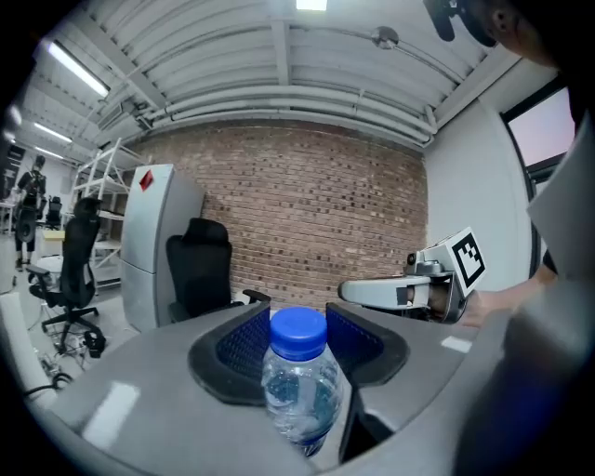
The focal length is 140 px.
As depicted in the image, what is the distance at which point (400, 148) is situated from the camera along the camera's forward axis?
55.39 inches

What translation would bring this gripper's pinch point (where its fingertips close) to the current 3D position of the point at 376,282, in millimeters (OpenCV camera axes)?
(82, -1, 30)

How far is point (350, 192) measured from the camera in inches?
54.51

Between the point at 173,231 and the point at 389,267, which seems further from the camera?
the point at 389,267

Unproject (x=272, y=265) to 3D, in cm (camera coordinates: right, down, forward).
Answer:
(-22.4, 29.5, 135.9)

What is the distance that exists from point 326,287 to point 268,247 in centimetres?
71.0

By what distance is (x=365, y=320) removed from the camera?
7.7cm

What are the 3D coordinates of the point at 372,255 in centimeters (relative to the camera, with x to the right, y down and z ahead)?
(80.1, 20.5, 134.9)

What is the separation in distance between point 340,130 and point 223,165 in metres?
1.459

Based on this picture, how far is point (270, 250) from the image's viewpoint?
136.7cm

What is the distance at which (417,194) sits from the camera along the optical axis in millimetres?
1371

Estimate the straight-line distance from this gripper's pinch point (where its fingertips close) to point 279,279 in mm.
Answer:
1309

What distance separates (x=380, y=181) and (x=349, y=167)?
398 mm

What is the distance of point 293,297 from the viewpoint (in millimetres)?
1339

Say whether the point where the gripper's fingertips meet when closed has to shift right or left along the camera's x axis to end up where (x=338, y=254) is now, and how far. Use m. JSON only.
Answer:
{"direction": "right", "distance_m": 0.424}

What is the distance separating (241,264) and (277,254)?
0.392m

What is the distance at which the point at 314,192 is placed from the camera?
1.390m

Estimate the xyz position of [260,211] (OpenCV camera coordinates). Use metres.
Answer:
(-0.352, -0.246, 1.389)

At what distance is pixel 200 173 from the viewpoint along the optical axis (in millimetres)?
1427

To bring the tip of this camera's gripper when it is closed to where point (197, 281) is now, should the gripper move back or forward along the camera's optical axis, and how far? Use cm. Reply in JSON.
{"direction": "forward", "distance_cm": 70.3}

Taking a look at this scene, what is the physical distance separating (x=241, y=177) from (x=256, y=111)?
33.04 inches

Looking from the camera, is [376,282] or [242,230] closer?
[376,282]

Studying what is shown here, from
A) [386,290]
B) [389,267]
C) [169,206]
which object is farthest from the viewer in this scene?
[389,267]

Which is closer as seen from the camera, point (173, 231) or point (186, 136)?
point (173, 231)

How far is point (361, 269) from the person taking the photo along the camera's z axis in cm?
134.4

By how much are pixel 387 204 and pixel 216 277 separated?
1.786m

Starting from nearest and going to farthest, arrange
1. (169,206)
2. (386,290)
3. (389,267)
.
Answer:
(386,290) < (169,206) < (389,267)
